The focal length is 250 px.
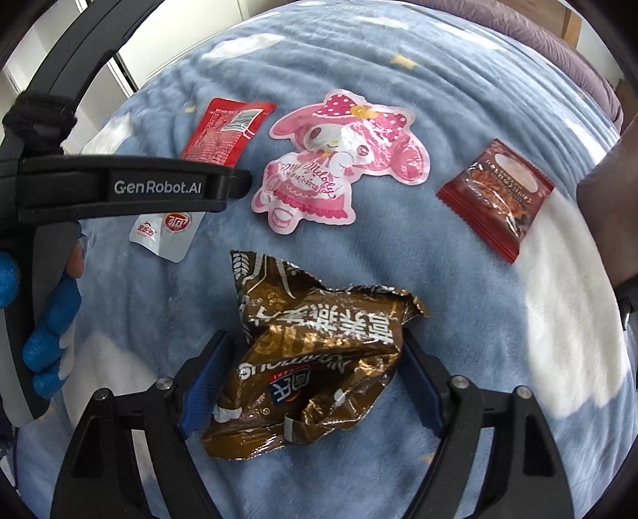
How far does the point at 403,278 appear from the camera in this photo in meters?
0.103

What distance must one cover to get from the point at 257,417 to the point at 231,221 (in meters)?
0.099

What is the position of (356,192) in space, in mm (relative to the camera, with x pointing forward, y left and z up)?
(120, -23, 38)

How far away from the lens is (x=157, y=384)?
0.066 m

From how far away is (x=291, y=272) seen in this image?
9.6 centimetres

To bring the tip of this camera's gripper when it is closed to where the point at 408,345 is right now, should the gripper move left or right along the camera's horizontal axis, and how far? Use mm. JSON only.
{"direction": "right", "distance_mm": 37}

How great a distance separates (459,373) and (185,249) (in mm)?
154

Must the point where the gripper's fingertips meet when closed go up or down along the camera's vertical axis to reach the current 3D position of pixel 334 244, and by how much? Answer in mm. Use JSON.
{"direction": "up", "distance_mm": 47}

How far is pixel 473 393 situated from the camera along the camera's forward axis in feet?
0.194

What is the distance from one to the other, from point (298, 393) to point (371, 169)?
0.113m

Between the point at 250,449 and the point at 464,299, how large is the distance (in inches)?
4.38

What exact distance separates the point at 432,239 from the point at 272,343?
0.280ft

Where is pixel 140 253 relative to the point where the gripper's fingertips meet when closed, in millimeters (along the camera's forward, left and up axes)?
(3, 112, 46)

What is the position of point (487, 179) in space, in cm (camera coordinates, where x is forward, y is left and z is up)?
(10.9, -10.2, 5.1)

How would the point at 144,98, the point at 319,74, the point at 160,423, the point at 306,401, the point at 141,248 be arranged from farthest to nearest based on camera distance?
the point at 144,98
the point at 319,74
the point at 141,248
the point at 306,401
the point at 160,423

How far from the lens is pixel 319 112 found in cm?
14.3

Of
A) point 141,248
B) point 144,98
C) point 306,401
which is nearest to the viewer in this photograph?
point 306,401

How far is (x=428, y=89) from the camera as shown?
0.147 meters

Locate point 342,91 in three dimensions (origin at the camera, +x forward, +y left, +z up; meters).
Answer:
(0.150, -0.024, 0.133)

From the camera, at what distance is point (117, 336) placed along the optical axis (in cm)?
11.8

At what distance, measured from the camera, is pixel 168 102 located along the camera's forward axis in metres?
0.209

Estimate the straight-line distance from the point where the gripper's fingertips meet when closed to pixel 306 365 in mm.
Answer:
46

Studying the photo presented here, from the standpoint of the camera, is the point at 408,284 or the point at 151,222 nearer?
the point at 408,284

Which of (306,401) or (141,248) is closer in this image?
(306,401)

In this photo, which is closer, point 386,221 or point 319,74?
point 386,221

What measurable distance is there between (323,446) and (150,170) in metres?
0.127

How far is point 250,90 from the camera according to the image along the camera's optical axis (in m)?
0.173
